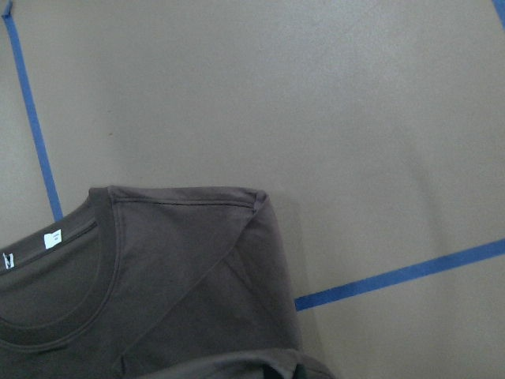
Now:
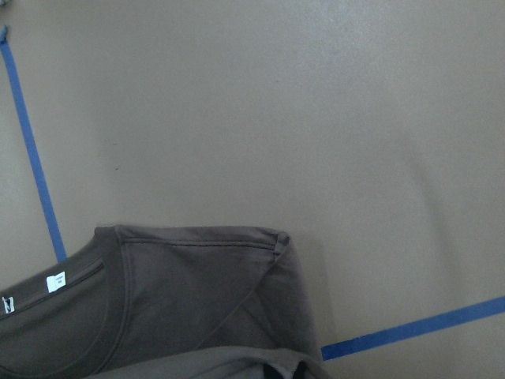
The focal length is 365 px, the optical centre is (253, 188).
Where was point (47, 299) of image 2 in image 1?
[44, 256]
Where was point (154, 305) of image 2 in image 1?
[142, 260]
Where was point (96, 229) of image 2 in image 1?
[91, 189]
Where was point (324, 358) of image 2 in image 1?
[297, 308]
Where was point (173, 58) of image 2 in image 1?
[165, 30]
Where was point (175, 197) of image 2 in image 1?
[164, 159]
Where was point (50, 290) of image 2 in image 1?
[47, 247]
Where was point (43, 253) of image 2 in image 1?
[41, 213]
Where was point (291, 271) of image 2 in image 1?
[269, 227]
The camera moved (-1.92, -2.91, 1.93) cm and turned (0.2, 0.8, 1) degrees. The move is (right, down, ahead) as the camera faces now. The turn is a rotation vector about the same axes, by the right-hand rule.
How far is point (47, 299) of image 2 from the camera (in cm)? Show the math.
In image 1: (44, 256)
Lens distortion: small
Corrected for the turn = (44, 256) rotated by (-0.2, -0.8, -1) degrees = (38, 262)
Shift in y = 262 - 299 = -37 px
Pixels from centre = 262 - 188 = 74 px
Depth = (focal length * move down - pixels from centre * move ahead) / shift = (365 * (-2.91) - 74 * 1.93) / (-37) = (-1062.15 - 142.82) / (-37) = -1204.97 / (-37) = 32.6 cm
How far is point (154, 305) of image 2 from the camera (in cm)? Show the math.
In image 1: (142, 260)
Lens distortion: small
Corrected for the turn = (142, 260) rotated by (-0.2, -0.8, -1) degrees = (138, 264)
Shift in y = 264 - 305 = -41 px
Pixels from centre = 264 - 188 = 76 px
Depth = (focal length * move down - pixels from centre * move ahead) / shift = (365 * (-2.91) - 76 * 1.93) / (-41) = (-1062.15 - 146.68) / (-41) = -1208.83 / (-41) = 29.5 cm
